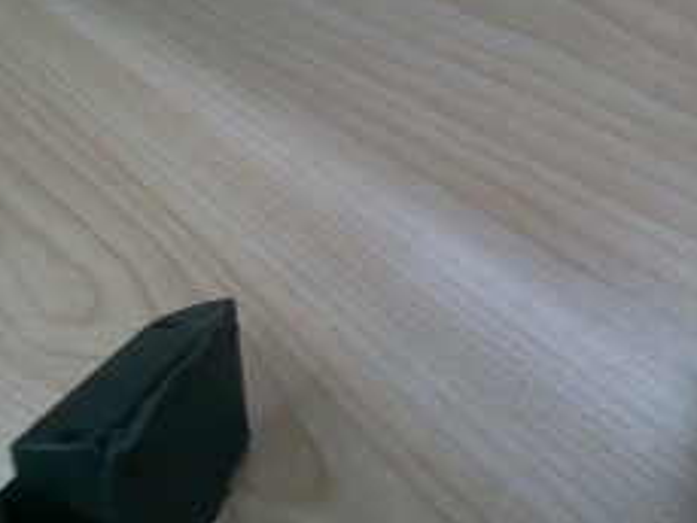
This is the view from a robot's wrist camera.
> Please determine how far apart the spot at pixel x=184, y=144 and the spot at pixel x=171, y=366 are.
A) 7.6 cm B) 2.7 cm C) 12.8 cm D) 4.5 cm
A) 7.6 cm
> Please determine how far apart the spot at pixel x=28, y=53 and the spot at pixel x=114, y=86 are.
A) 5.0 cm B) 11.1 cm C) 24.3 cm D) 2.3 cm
D) 2.3 cm
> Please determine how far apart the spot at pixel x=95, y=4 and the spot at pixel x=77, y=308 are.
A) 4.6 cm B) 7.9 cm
B) 7.9 cm
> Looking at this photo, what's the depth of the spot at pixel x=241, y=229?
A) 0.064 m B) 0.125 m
B) 0.125 m
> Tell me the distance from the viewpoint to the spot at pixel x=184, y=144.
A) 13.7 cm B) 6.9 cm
A) 13.7 cm
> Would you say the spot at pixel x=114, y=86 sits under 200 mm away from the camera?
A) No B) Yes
B) Yes
